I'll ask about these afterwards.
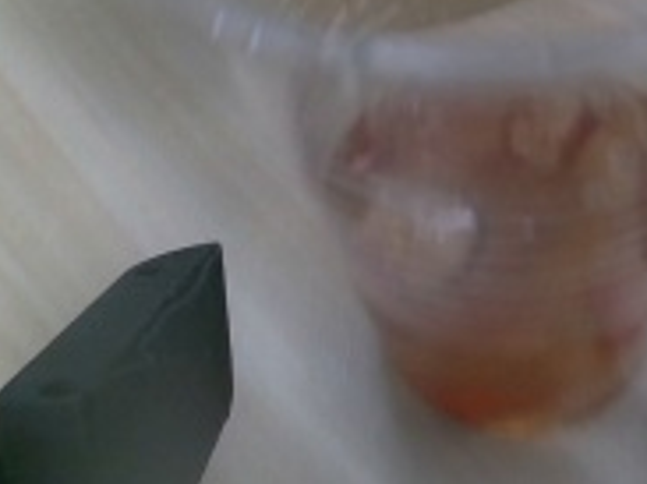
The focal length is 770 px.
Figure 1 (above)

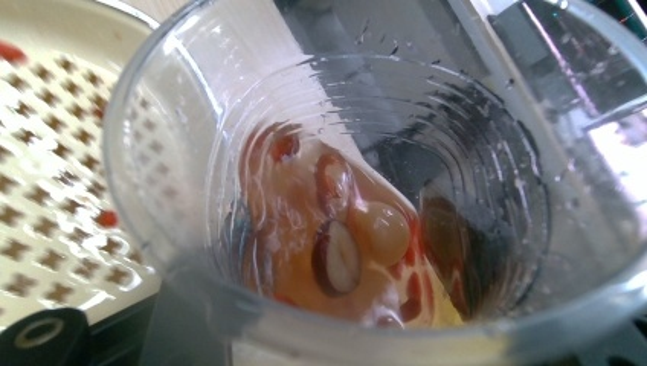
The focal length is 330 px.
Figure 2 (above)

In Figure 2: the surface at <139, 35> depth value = 6.4 inches.
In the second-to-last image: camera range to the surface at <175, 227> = 6.8 inches.
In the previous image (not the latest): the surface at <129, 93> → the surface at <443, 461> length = 4.8 inches.
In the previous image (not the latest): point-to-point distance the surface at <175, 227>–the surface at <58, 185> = 1.3 inches.
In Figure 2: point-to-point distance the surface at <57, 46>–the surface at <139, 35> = 1.4 inches.
